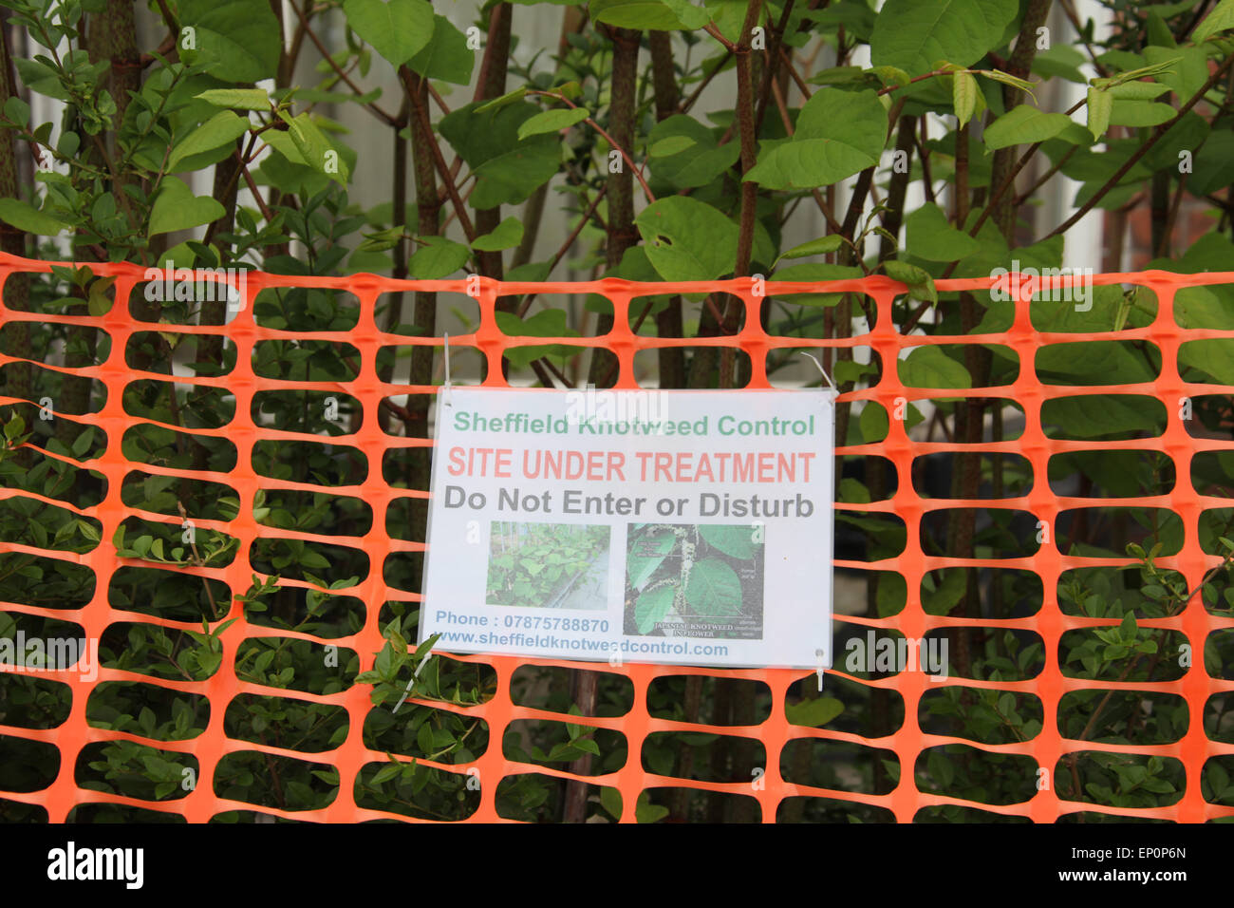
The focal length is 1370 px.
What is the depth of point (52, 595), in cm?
115.3
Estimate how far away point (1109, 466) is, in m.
1.225
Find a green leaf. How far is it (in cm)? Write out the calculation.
Position in the image: (825, 142)
Edges: (756, 181), (883, 107)
Size in the image = sqrt((883 - 756)^2 + (181 - 107)^2) = 147 px
True size: about 10.9 cm
Depth = focal length * true size / size in the image = 1370 * 10.9 / 147 = 101.6 cm
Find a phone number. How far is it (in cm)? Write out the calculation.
Position in the image: (558, 623)
Edges: (504, 619), (607, 625)
Size in the image = sqrt((607 - 504)^2 + (625 - 619)^2) = 103 px
True size: about 8.1 cm
Depth = focal length * true size / size in the image = 1370 * 8.1 / 103 = 107.7 cm
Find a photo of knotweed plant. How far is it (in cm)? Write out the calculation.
Position in the image: (694, 580)
Edges: (626, 576), (761, 586)
Size in the image = sqrt((761 - 626)^2 + (586 - 576)^2) = 135 px
True size: about 10.6 cm
Depth = focal length * true size / size in the image = 1370 * 10.6 / 135 = 107.6 cm
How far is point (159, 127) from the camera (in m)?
1.111
